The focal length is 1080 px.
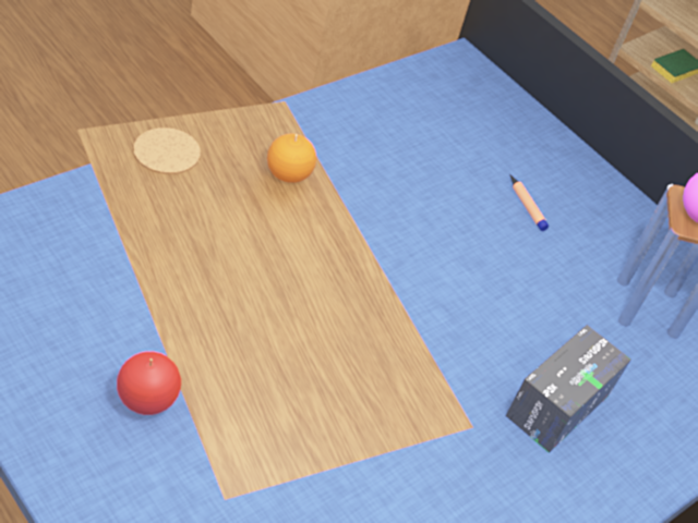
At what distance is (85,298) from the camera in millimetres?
1230

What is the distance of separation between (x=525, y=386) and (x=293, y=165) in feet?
1.37

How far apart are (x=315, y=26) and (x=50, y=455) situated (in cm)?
140.4

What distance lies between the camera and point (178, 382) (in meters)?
1.12

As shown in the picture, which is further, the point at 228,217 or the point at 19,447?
the point at 228,217

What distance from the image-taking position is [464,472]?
3.830 feet

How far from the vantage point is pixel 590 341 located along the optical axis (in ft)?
4.04

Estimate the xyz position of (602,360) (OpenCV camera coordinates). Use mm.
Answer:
(285, 111, 1214)

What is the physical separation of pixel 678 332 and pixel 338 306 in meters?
0.43

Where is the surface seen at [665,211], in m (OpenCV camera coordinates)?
(0.383, -0.060, 1.308)

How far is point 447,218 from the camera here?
1.43 m

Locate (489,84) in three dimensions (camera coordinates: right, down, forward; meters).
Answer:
(0.214, -0.270, 1.649)

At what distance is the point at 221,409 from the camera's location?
1.16 metres

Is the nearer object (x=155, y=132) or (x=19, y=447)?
(x=19, y=447)

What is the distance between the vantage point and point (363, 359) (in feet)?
4.09

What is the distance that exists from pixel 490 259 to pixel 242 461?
450 millimetres

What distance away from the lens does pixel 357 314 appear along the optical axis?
1289mm

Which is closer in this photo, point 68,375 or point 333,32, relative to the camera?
point 68,375

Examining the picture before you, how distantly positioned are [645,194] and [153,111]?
1.26 meters

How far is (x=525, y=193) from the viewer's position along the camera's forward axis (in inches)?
58.02

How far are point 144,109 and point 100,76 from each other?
144 millimetres

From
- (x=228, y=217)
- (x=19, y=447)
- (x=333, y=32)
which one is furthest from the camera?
(x=333, y=32)

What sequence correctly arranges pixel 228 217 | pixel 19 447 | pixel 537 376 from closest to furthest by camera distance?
pixel 19 447, pixel 537 376, pixel 228 217
